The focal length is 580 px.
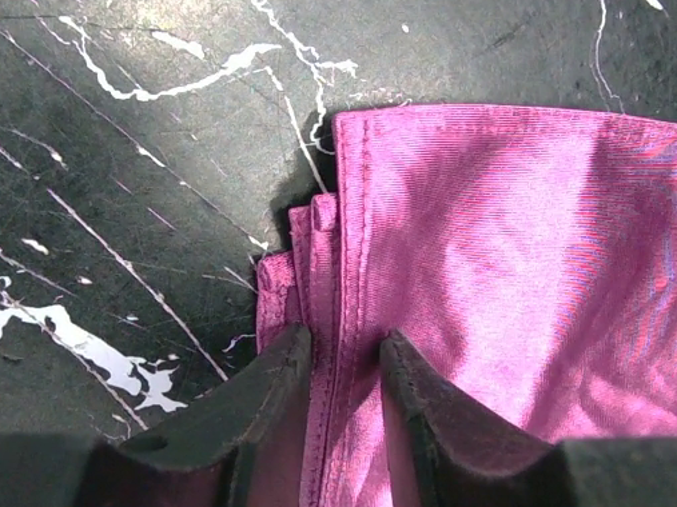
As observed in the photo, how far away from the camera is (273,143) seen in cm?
13.6

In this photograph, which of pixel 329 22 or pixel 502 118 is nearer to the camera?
pixel 329 22

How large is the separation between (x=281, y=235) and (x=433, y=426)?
0.241 ft

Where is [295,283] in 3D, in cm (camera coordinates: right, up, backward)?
(-1.0, -0.7, -14.4)

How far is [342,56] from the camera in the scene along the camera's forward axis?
0.452 ft

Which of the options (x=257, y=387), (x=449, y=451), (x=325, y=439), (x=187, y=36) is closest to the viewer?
(x=449, y=451)

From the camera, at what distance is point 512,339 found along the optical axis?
178 millimetres

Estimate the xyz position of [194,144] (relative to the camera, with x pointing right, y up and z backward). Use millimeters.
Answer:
(-32, 24, -129)

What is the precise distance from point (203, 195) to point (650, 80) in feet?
0.470

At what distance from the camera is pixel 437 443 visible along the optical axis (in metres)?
0.073

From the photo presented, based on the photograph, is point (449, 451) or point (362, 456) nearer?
point (449, 451)

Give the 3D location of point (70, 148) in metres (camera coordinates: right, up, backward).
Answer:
(-0.055, 0.021, -0.119)

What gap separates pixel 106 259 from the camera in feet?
0.417

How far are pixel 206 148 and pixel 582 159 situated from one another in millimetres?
112

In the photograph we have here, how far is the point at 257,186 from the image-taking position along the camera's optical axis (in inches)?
5.38

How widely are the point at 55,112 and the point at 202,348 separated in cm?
6.2

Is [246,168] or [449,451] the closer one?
[449,451]

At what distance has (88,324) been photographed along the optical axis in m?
0.129

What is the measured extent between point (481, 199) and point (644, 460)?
0.437ft

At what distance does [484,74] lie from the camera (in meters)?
0.154

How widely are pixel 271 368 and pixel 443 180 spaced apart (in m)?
0.075

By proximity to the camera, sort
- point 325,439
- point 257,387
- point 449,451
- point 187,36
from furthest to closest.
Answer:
point 325,439, point 187,36, point 257,387, point 449,451

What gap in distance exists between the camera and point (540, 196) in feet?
0.555
